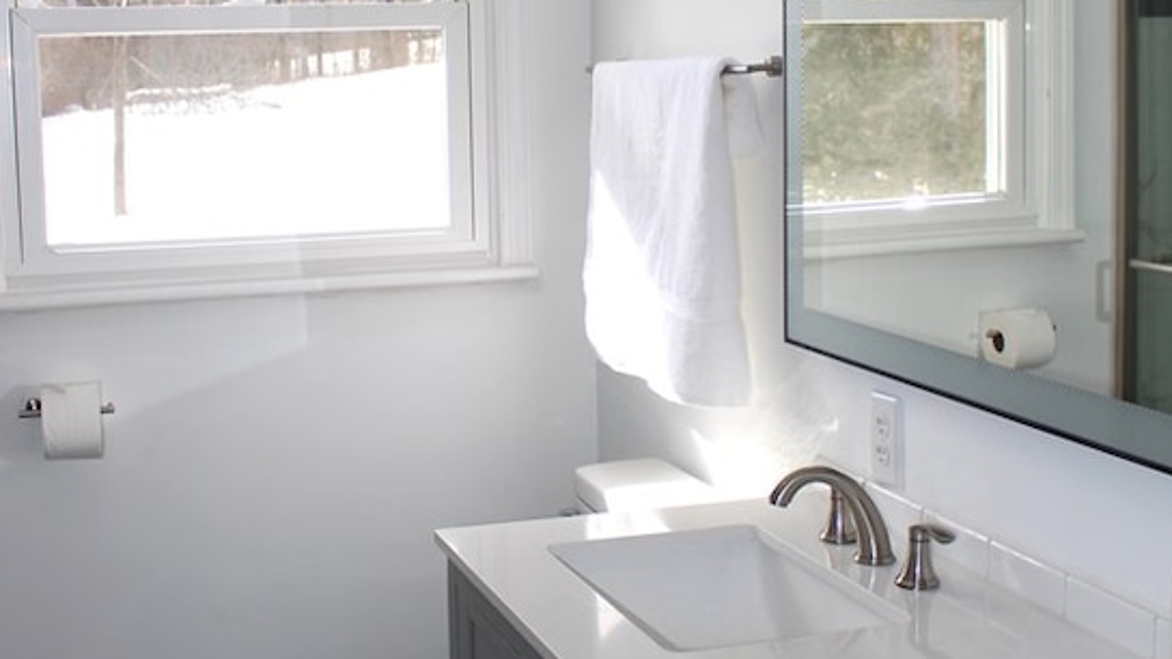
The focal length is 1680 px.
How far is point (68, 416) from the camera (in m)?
2.908
